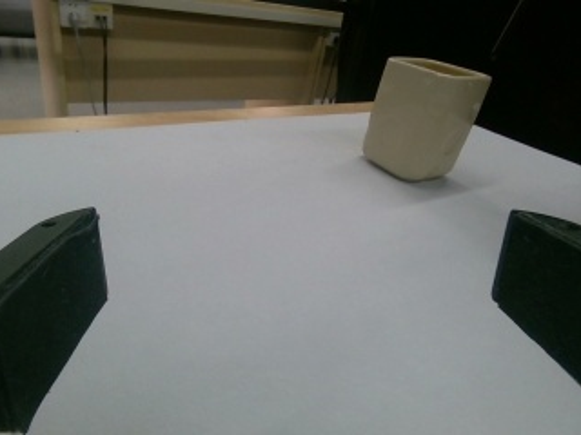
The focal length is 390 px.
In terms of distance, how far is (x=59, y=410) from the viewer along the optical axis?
150 millimetres

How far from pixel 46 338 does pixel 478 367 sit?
0.709 ft

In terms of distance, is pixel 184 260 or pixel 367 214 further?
pixel 367 214

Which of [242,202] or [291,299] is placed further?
[242,202]

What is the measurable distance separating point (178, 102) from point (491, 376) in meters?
1.65

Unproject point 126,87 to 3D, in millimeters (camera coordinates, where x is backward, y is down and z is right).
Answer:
(-1488, -511, -647)

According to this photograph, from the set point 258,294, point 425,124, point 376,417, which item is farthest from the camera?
point 425,124

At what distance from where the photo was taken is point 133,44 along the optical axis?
4.660 ft

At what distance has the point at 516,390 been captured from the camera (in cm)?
20.9

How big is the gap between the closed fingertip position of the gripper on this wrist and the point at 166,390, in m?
0.10

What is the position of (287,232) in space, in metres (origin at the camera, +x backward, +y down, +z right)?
(-0.291, 0.011, -0.003)

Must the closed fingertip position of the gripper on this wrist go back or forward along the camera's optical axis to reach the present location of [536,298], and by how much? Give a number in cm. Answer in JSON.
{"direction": "back", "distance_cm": 2.6}

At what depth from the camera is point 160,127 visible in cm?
41.4

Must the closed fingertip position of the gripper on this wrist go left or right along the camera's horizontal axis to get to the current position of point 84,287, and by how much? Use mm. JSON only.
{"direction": "left", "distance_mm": 44}

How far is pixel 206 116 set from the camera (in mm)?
541

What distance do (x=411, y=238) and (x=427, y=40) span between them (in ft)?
3.56

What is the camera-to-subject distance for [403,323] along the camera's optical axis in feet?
0.77

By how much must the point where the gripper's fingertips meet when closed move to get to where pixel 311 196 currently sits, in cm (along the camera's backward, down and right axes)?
(-23.3, -2.5, 1.7)

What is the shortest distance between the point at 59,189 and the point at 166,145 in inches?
4.87

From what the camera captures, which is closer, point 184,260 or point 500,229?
point 184,260

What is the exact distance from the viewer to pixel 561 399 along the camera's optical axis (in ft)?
0.69

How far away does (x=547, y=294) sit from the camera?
0.08 m

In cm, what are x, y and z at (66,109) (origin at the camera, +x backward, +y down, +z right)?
(-141.3, -41.0, -85.0)

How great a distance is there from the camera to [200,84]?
5.414 feet

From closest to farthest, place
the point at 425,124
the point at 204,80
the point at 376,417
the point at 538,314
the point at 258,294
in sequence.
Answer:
1. the point at 538,314
2. the point at 376,417
3. the point at 258,294
4. the point at 425,124
5. the point at 204,80

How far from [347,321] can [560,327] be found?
15.1 centimetres

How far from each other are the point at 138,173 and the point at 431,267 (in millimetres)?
242
